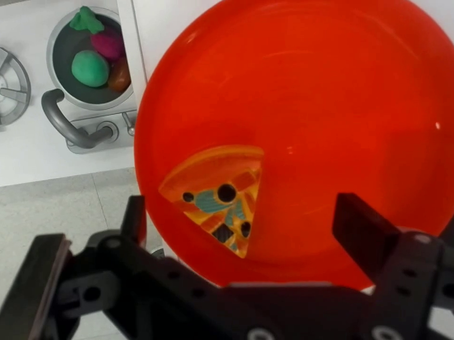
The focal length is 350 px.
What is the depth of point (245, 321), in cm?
7.2
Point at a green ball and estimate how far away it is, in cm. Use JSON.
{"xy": [90, 64], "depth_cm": 59.6}
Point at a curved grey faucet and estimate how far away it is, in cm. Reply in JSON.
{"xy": [85, 140], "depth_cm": 46.8}
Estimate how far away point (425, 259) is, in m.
0.102
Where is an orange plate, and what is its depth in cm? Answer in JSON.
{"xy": [325, 80], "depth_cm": 19.8}
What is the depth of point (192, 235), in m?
0.218
